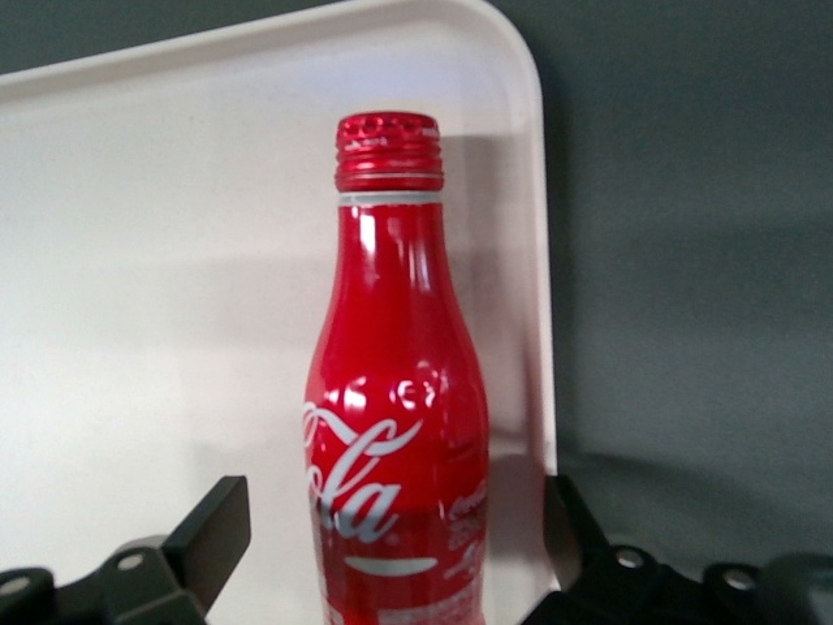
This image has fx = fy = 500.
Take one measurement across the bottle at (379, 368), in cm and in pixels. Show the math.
Actual size ≈ 4.8 cm
Endpoints: (310, 368), (478, 368)
Size in the image = 478 - 310 = 168 px
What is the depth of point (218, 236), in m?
0.187
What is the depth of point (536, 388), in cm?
16.6
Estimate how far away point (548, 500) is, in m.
0.129
